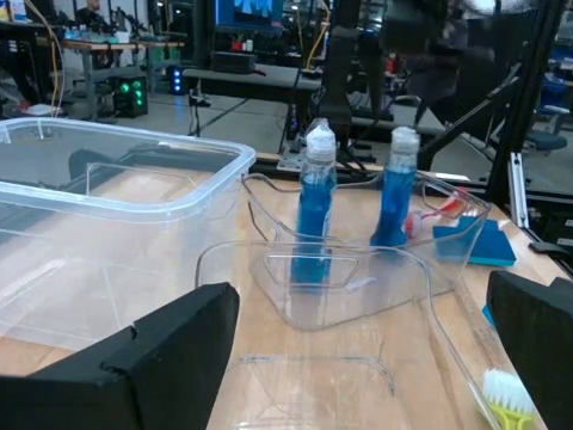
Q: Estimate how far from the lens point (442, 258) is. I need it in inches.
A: About 18.6 in.
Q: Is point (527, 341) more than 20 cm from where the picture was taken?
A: no
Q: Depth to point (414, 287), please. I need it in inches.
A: Around 17.3 in.
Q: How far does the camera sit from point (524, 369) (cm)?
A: That's 8.5 cm.
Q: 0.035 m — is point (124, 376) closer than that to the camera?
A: no
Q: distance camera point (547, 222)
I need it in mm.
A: 728 mm or so.
